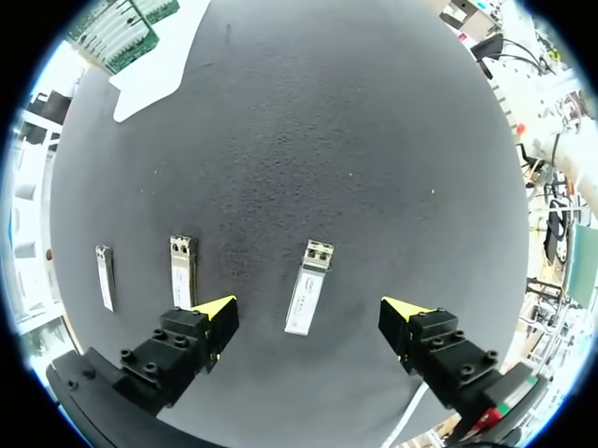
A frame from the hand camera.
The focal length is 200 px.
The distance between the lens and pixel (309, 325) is 11.2 cm.
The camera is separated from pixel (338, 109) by 11.0 cm.
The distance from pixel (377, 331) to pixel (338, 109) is 15.1 cm.
